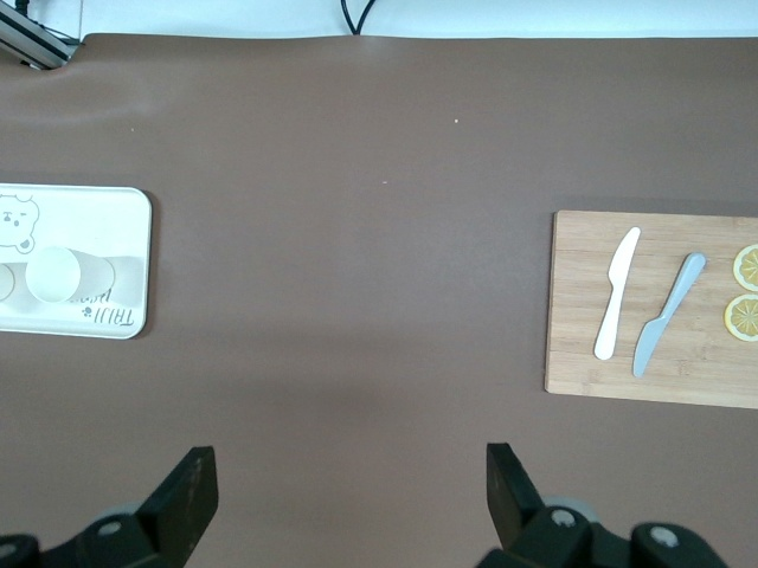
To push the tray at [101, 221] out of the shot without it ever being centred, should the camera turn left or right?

right

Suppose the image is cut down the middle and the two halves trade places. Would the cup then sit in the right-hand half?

yes

